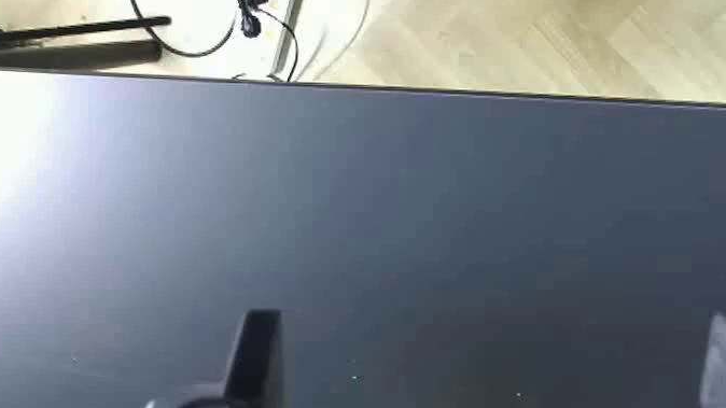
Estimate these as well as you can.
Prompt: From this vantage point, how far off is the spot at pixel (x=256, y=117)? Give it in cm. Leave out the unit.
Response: 55.6

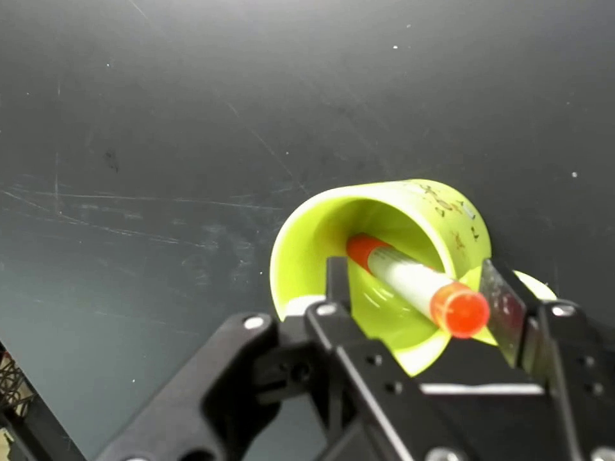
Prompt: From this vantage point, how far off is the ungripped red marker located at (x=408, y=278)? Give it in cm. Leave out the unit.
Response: 18.1

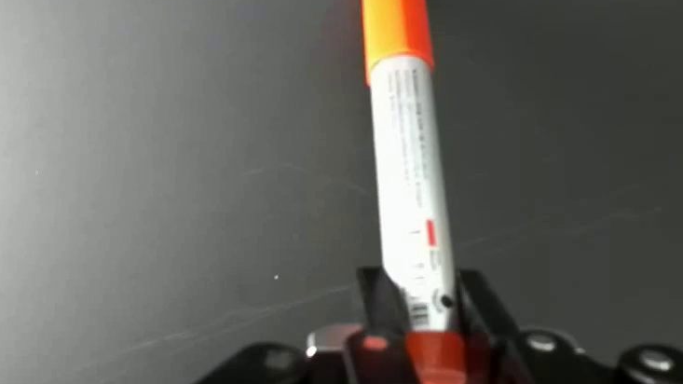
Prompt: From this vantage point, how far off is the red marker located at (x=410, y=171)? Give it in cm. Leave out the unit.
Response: 17.3

